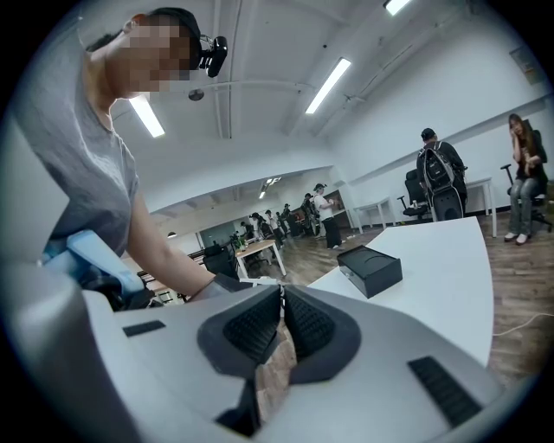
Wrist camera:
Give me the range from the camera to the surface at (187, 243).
3.87 m

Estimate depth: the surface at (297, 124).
2.44 m

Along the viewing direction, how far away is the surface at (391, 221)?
2.33 m

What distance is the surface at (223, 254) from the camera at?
1.99 m

